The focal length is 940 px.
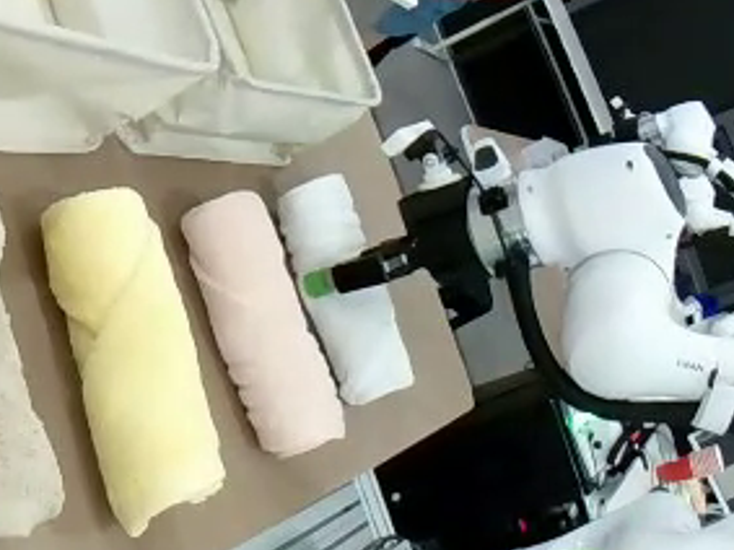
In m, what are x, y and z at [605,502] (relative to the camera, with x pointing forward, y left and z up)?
(2.084, -0.556, -0.514)

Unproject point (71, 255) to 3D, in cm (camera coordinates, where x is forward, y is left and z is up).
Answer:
(57.5, 18.6, 1.3)

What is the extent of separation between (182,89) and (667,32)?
4.21 m

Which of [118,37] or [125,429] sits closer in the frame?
[125,429]

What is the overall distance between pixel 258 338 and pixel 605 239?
29.7 cm

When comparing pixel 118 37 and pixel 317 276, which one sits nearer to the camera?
pixel 118 37

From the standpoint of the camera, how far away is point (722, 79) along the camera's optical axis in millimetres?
4300

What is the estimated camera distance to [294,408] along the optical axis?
0.74 m

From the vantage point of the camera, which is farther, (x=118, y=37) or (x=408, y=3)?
(x=408, y=3)

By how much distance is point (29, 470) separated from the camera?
16.68 inches

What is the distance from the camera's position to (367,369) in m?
0.88

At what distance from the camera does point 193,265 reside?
0.76 metres

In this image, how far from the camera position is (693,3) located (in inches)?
169.80

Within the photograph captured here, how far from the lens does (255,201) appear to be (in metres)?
0.77

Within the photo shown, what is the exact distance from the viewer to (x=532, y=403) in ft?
6.54

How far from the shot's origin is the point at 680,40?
4363 mm

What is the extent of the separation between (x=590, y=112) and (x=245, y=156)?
3.99 meters

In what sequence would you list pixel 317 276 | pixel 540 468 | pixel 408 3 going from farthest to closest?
1. pixel 540 468
2. pixel 408 3
3. pixel 317 276

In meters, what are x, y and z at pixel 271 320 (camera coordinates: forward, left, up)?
(0.741, 0.076, -0.036)

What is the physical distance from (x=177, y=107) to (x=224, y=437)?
260 mm

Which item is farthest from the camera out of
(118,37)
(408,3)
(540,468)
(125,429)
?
(540,468)

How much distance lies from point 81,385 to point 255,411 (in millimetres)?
194

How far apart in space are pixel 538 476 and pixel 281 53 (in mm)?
1292
